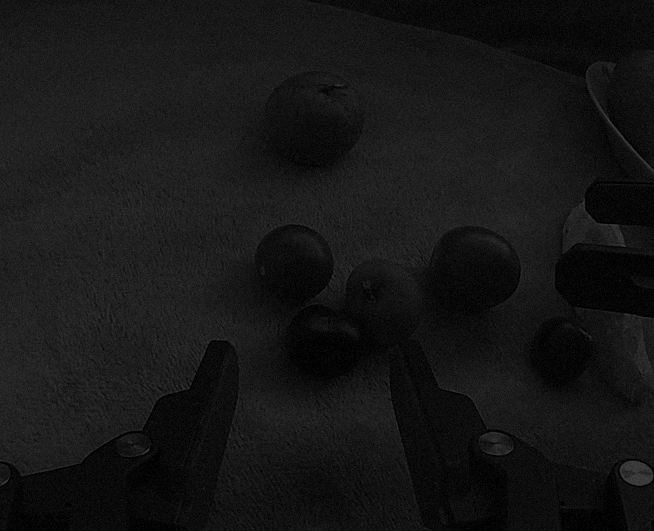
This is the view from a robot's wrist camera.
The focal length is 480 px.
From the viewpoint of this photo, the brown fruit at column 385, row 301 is 14.8 cm away.
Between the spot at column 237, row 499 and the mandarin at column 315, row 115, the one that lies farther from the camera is the mandarin at column 315, row 115.
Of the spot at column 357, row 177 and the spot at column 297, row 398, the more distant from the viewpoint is the spot at column 357, row 177.
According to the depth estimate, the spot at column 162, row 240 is 15.6 cm from the camera.
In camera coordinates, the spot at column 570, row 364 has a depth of 15.7 cm.
